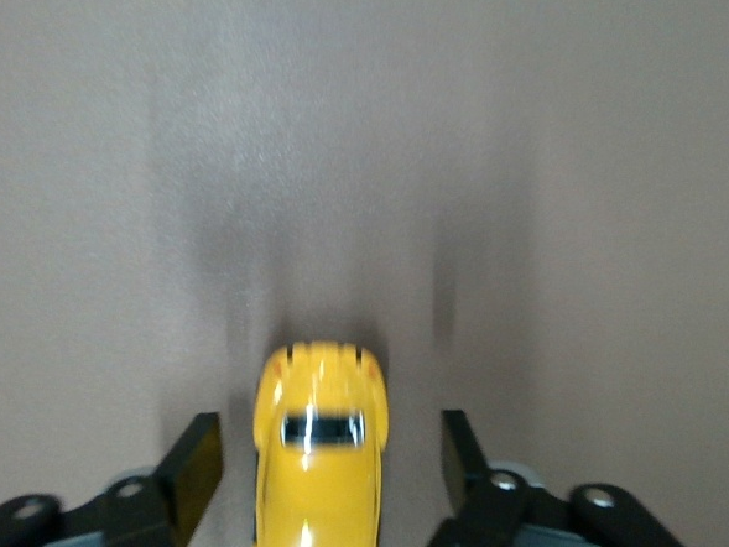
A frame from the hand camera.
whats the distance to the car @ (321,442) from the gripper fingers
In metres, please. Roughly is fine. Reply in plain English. About 0.03 m straight-line.
